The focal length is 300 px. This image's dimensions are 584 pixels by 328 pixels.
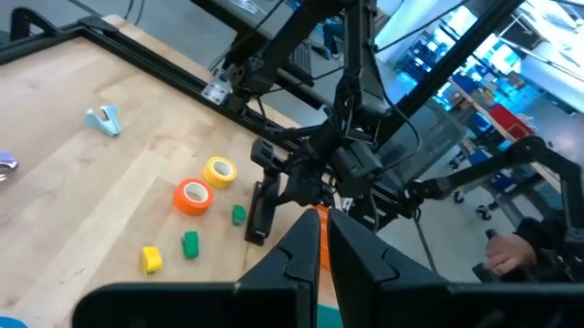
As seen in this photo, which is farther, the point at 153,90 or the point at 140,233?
the point at 153,90

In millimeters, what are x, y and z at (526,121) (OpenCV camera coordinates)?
(3090, -604, 3883)

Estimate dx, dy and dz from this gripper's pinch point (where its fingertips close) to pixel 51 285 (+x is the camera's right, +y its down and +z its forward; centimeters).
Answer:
(-28.2, 11.4, 21.9)

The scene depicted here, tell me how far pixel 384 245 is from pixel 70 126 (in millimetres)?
569

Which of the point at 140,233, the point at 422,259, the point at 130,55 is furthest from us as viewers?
the point at 422,259

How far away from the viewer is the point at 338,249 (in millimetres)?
87

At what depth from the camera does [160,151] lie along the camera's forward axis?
0.55 meters

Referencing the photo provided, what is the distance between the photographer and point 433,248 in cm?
278.4

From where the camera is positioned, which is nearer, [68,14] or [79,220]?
[79,220]

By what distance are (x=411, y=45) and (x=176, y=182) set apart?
4994 millimetres

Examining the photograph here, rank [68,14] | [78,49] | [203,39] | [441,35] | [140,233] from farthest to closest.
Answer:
1. [441,35]
2. [203,39]
3. [68,14]
4. [78,49]
5. [140,233]

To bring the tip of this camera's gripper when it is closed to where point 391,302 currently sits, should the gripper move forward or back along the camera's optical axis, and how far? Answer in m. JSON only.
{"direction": "back", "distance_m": 0.057}

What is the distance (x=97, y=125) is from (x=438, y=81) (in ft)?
2.29

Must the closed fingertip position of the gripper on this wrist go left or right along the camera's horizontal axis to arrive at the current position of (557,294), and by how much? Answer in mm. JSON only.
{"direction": "right", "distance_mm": 21}

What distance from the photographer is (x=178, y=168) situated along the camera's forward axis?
55.2 cm

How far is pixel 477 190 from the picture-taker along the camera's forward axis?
4274 mm

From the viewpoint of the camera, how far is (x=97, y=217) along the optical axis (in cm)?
40.7

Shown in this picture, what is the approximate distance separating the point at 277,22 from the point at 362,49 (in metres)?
0.68

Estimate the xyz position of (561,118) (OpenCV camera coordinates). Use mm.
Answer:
(3672, -662, 4017)

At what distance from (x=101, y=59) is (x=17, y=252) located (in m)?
0.46

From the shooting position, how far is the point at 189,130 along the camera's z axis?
642mm

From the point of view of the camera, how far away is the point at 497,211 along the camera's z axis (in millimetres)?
3995

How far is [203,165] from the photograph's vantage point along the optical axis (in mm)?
594

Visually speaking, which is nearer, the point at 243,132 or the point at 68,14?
the point at 243,132

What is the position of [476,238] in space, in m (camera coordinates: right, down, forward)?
(2.199, 0.859, 3.533)

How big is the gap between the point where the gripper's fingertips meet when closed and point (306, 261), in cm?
4.3

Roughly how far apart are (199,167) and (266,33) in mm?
562
